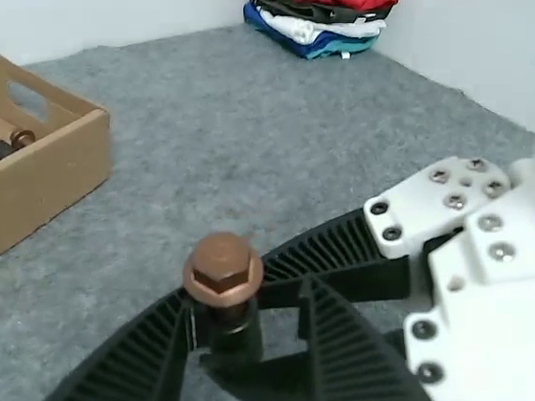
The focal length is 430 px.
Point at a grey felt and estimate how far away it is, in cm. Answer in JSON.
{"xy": [240, 136], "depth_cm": 45.4}
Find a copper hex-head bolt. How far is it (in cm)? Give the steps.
Pixel: (223, 269)
Opposite edges: (191, 254), (259, 288)
Span in pixels = √((259 − 191)² + (288 − 254)²) = 76 px
Physical span ≈ 2.0 cm
Distance from the camera = focal length × physical span ÷ span in pixels = 430 × 2.0 ÷ 76 = 11.3 cm
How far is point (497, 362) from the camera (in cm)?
10.3
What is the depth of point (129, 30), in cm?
56.3
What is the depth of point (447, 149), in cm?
51.2
